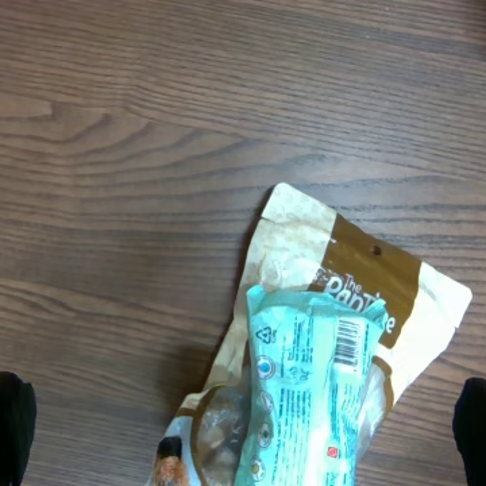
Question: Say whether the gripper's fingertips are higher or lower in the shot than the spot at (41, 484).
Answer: higher

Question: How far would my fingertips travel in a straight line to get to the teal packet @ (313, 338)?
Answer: 6.1 inches

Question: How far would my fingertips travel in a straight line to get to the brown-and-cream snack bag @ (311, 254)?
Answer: 6.9 inches

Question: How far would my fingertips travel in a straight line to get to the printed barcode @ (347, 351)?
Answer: 6.3 inches

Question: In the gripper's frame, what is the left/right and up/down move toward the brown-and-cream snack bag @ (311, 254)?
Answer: right by 1.8 inches; down by 1.9 inches

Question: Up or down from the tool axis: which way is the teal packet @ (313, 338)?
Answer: down

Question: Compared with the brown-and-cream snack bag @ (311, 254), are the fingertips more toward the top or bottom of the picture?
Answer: bottom

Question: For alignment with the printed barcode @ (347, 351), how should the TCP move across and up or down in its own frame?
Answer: right by 2.4 inches; down by 3.4 inches

